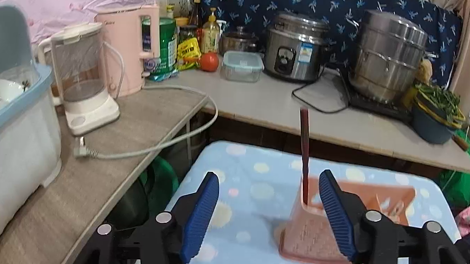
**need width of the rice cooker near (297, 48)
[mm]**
238

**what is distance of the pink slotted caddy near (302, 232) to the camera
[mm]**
255

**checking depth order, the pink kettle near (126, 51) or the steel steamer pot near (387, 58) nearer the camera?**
pink kettle

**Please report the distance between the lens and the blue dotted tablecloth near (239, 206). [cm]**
38.1

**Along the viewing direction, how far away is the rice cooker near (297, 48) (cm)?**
76.1

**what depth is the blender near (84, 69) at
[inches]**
14.1

